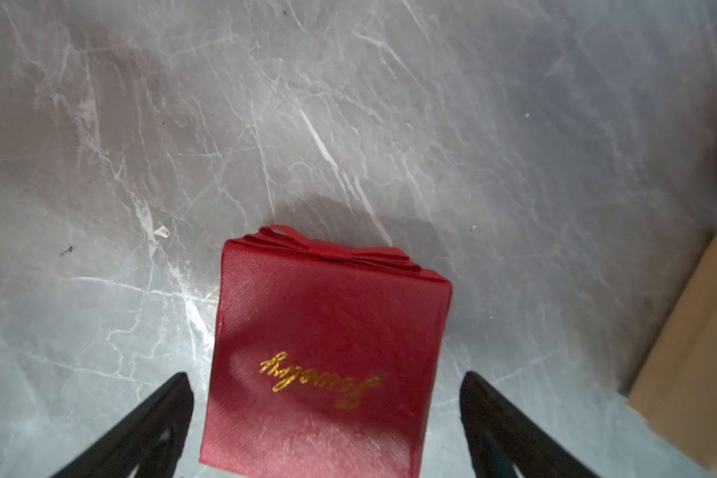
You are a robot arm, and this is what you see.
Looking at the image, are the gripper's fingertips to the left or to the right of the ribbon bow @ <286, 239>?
right
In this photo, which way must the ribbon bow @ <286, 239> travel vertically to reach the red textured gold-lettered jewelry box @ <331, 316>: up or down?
down
